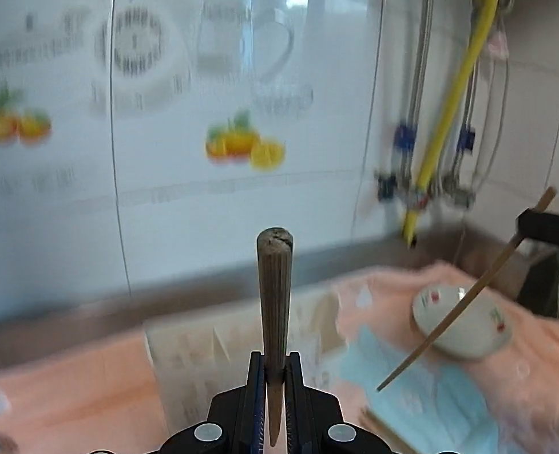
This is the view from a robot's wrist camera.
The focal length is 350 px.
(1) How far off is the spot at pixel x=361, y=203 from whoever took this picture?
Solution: 51.6 cm
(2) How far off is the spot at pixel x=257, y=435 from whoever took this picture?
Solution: 7.4 cm
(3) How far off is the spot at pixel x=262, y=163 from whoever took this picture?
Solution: 40.9 cm
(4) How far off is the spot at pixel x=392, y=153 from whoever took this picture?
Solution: 50.6 cm
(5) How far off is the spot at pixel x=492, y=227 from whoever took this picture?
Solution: 62.6 cm
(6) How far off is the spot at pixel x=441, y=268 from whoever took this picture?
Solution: 60.2 cm
